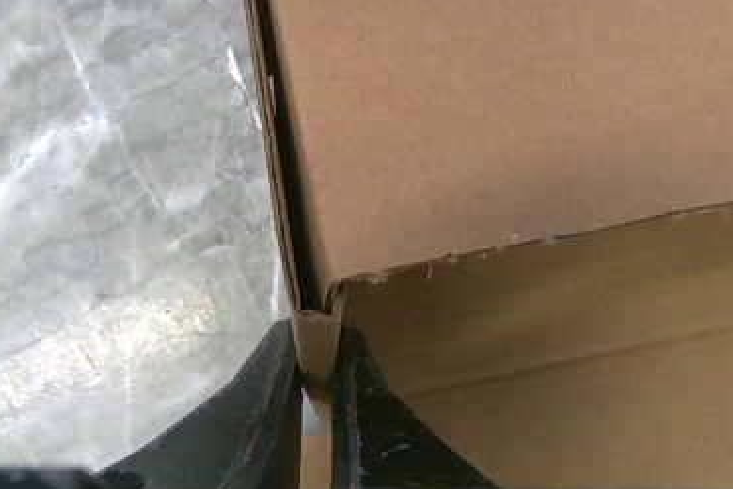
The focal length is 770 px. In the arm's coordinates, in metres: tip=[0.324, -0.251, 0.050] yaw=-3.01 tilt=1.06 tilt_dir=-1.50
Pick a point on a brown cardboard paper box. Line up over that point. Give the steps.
Brown cardboard paper box: pixel (665, 109)
Going straight down, the gripper lands at: (323, 343)
Error right in the picture ≈ 0.040 m
Error up in the picture ≈ 0.027 m
Picture right, in the arm's axes = (cos(yaw), sin(yaw)) = (cos(-3.01), sin(-3.01)) = (-0.991, -0.131)
Picture up, in the arm's axes = (-sin(yaw), cos(yaw)) = (0.131, -0.991)
Move = error right · picture right + error up · picture up = 0.040 · (-0.991, -0.131) + 0.027 · (0.131, -0.991) = (-0.036, -0.032) m
New position = tip + move = (0.324, -0.251) + (-0.036, -0.032) = (0.288, -0.283) m
Length of the move = √((-0.036)² + (-0.032)²) = 0.048 m
Lined up before moving (within 0.02 m)? 0.048 ≥ 0.02, so no
